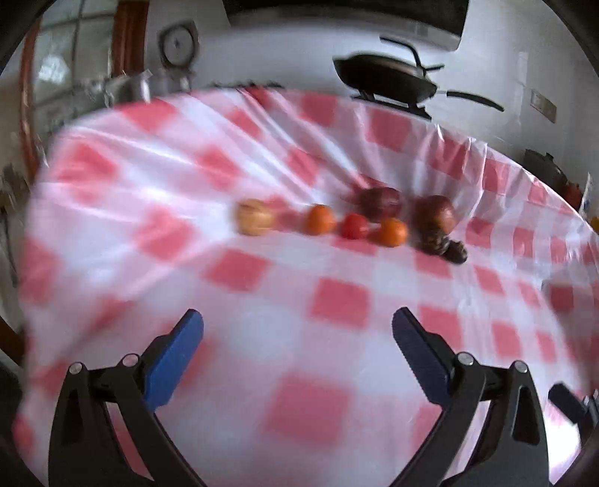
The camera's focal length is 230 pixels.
Point (370,352) lies at roughly 17.8 cm from the camera.
In camera coordinates, point (162,172) has a depth of 20.1 cm.
Between point (350,368) and point (180,286), the object deeper in the scene is point (180,286).
The camera depth at point (331,135) is 32.8 cm.
The estimated distance from point (145,119) to point (350,368) is 30.9 cm.
Measured in 3D, the distance from point (370,352) to point (180,286) is 19.3 cm.
